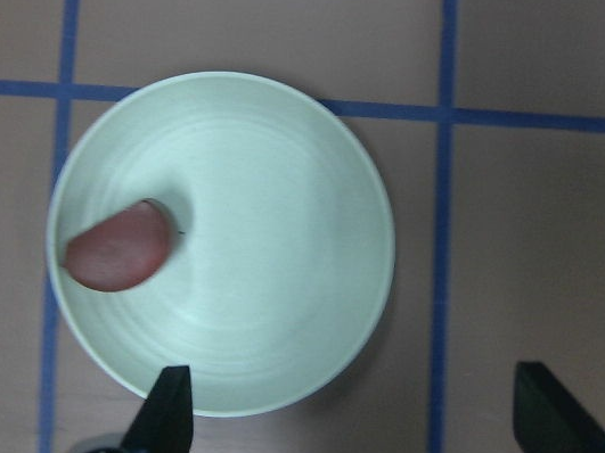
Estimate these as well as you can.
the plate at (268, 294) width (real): 204 millimetres
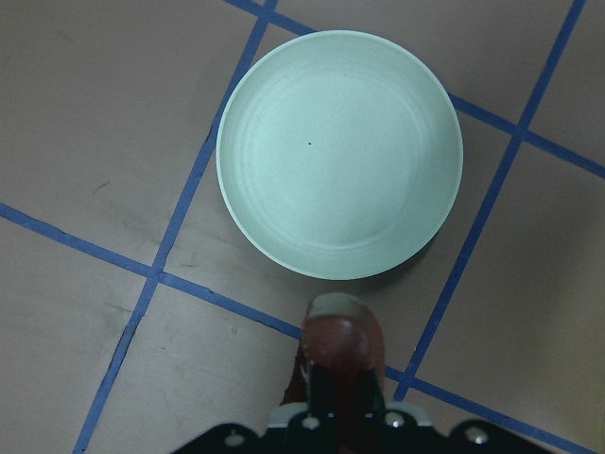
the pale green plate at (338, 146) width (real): 200 millimetres
